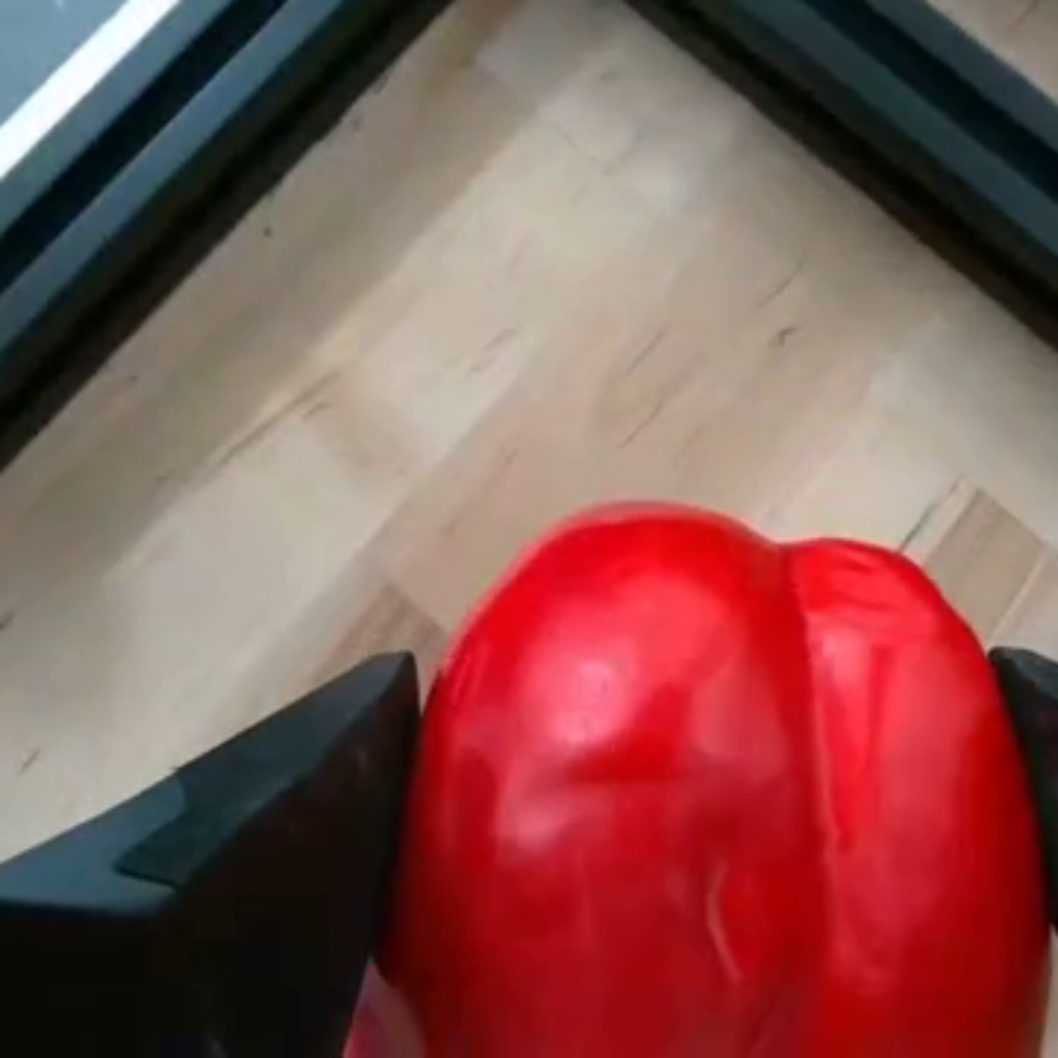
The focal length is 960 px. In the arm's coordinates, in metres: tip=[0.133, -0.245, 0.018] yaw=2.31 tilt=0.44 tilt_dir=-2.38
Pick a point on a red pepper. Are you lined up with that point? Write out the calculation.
Red pepper: pixel (724, 868)
Where the gripper would land: (722, 695)
Offset right in the picture ≈ -0.002 m
Offset up in the picture ≈ -0.013 m
Picture right, in the arm's axes = (cos(yaw), sin(yaw)) = (cos(2.31), sin(2.31)) = (-0.674, 0.739)
Picture up, in the arm's axes = (-sin(yaw), cos(yaw)) = (-0.739, -0.674)
Move = offset right × picture right + offset up × picture up = -0.002 × (-0.674, 0.739) + (-0.013) × (-0.739, -0.674) = (0.011, 0.007) m
New position = tip + move = (0.133, -0.245) + (0.011, 0.007) = (0.144, -0.238) m
Distance to move = √(0.011² + 0.007²) = 0.013 m
Lined up (within 0.02 m)? 0.013 < 0.02, so yes
